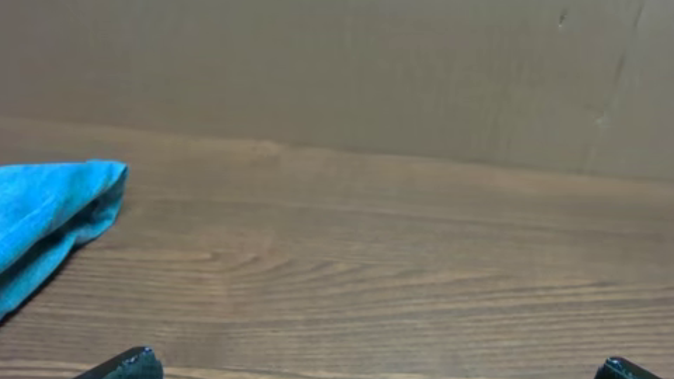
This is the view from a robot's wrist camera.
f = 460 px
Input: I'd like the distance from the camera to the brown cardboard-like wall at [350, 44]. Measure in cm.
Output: 56.3 centimeters from the camera.
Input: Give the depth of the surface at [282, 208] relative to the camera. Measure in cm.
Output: The camera is 47.4 centimeters from the surface at [282, 208].
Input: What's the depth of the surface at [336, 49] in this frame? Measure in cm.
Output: That's 56.7 centimeters.
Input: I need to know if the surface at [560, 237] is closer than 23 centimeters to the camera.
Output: no
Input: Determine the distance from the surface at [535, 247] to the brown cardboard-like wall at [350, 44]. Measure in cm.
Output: 32.1 centimeters or so.
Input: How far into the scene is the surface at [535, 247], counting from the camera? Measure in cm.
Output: That's 44.6 centimeters.
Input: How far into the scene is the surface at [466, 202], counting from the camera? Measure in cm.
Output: It's roughly 52.0 centimeters from the lens.
